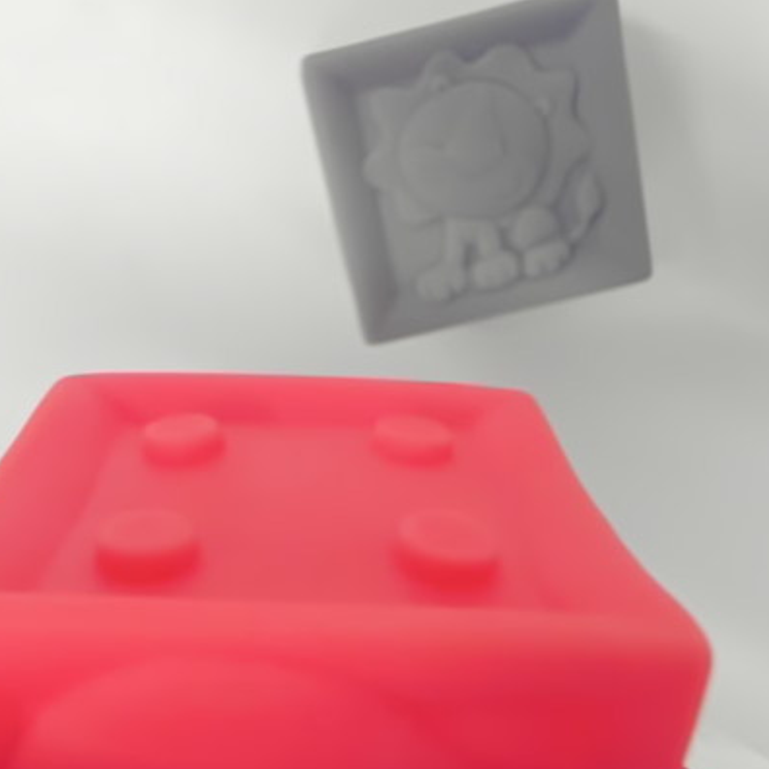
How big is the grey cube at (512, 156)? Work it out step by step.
Actual size ≈ 5.4 cm
Edges: (331, 199), (631, 128)
Size in pixels = √((631 - 331)² + (199 - 128)²) = 308 px
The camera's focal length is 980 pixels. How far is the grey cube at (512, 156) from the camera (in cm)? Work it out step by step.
Distance = focal length · actual size / size in pixels = 980 · 5.4 / 308 = 17.2 cm
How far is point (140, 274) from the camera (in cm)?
23.4
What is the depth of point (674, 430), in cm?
24.5
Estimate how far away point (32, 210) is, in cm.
23.0
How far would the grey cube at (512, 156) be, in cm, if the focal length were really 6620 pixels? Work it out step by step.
Distance = focal length · actual size / size in pixels = 6620 · 5.4 / 308 = 116.1 cm
